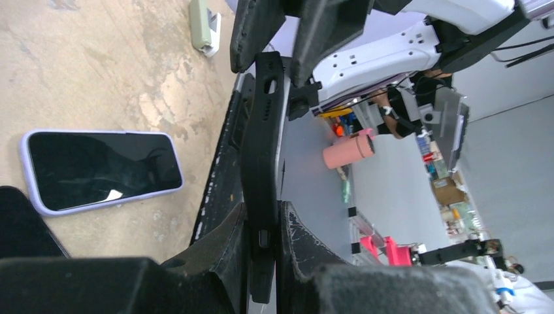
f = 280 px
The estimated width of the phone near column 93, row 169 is 7.5 cm.
